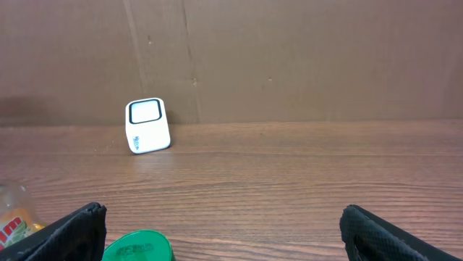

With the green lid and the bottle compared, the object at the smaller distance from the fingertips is the green lid.
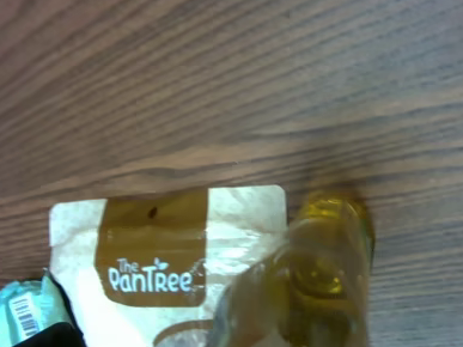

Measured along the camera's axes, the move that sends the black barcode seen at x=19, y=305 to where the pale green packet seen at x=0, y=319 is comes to 1.3 cm left, 0.9 cm down and 0.1 cm forward.
